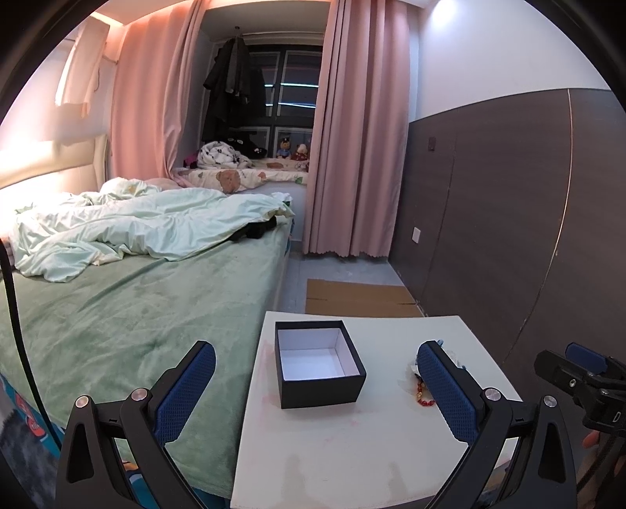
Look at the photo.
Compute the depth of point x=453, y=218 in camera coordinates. Roughly 1071 mm.
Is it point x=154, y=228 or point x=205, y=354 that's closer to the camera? Point x=205, y=354, by the look of it.
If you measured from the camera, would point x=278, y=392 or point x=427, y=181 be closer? That's point x=278, y=392.
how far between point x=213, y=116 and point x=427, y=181 Around 1911 mm.
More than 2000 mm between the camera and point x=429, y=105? nope
